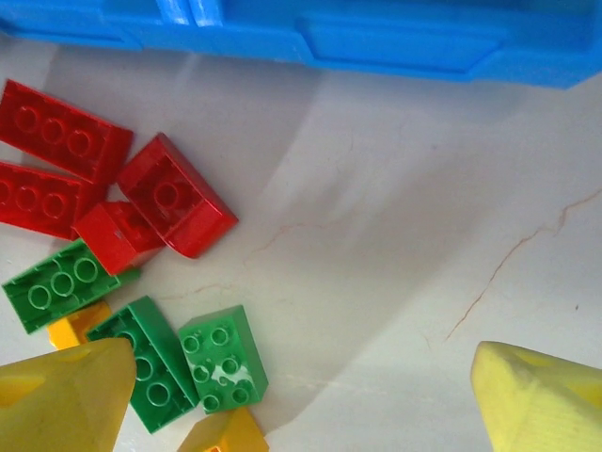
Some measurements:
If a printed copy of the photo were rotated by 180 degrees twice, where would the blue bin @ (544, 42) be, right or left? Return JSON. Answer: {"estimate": "right"}
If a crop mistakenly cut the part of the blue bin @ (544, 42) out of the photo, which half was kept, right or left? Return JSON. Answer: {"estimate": "left"}
